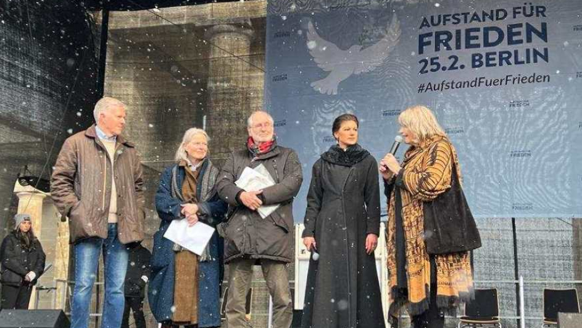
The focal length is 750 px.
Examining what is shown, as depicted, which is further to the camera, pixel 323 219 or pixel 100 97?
pixel 100 97

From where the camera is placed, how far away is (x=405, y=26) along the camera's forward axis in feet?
22.3

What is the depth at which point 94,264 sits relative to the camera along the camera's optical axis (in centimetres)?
408

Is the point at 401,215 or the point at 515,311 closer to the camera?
the point at 401,215

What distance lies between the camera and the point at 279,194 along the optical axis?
422 centimetres

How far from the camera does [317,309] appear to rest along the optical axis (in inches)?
162

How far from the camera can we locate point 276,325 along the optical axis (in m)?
4.14

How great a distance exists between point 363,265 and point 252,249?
24.6 inches

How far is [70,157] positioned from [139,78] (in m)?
3.65

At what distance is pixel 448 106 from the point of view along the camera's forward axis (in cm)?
652

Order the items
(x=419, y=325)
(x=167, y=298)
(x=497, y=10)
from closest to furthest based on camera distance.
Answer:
1. (x=419, y=325)
2. (x=167, y=298)
3. (x=497, y=10)

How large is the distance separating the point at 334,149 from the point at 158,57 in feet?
12.7

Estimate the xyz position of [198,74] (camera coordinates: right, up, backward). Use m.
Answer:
(-0.95, 0.92, -7.69)

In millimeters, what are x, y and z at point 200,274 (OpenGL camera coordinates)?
(-534, -655, -4457)

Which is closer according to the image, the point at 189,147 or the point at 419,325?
the point at 419,325

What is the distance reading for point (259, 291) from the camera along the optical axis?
7.39 m

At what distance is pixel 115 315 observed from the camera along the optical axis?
409cm

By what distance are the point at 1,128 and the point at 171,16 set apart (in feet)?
7.07

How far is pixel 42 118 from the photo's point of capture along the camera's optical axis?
22.8ft

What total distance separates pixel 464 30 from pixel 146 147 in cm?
331

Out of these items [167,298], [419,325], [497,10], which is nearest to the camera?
[419,325]

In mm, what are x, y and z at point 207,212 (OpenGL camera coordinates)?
(-497, -285, -4456)

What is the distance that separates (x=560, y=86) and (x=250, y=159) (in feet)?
10.3
